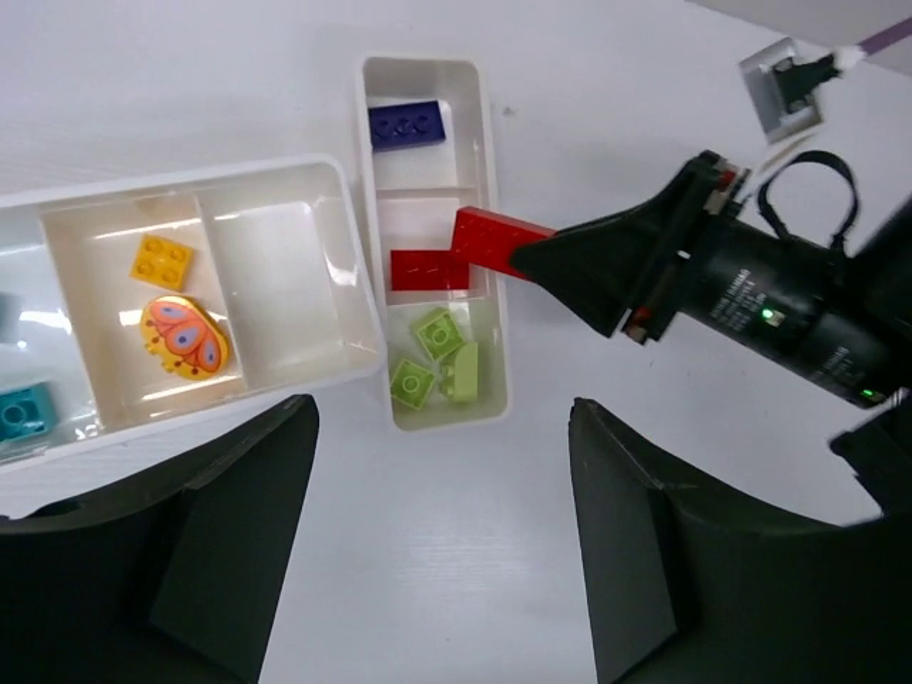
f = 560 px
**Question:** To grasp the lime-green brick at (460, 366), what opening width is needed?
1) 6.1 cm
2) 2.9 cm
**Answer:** 2

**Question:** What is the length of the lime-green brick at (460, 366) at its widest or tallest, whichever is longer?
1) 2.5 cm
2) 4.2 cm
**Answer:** 2

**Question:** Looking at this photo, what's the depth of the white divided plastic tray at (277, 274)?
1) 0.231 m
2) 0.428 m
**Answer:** 2

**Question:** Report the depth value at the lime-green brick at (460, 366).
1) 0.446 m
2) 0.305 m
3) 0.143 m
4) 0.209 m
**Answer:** 1

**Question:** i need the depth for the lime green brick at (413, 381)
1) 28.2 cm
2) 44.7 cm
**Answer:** 2

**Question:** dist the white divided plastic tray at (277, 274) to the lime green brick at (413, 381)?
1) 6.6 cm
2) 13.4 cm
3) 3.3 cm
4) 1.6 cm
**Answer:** 2

